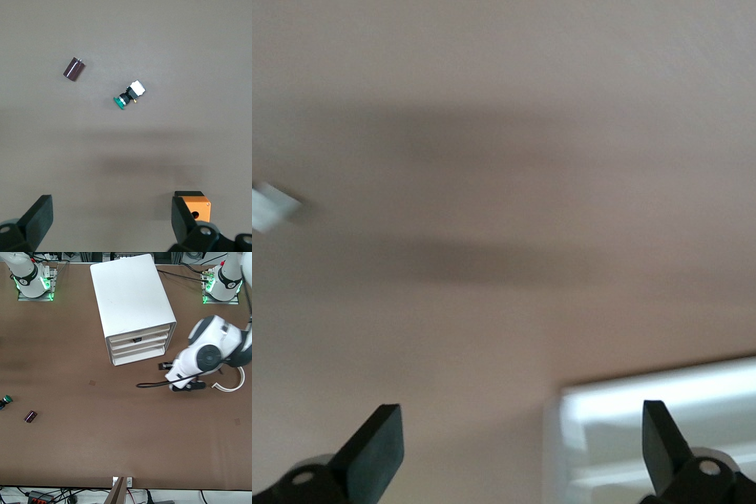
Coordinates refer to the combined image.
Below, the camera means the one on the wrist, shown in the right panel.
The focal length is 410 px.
the white curved strip at x=254, y=204 depth (from camera): 11.4 inches
finger alignment to the white curved strip at x=254, y=204: left 8.0 inches, then up 3.5 inches
